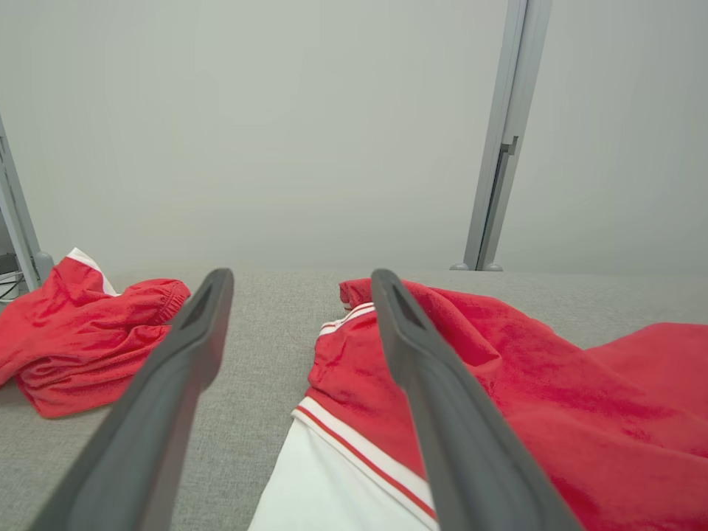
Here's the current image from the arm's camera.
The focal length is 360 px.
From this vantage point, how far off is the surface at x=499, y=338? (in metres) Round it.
Close to 0.29 metres.
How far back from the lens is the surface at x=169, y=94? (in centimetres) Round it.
62 centimetres from the camera.
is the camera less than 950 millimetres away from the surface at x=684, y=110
yes
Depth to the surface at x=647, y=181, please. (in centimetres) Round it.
Its depth is about 73 centimetres.
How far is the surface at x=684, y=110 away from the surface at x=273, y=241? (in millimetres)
About 802 millimetres, straight-line.
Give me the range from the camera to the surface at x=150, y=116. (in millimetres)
The camera is 639 millimetres from the surface at x=150, y=116.
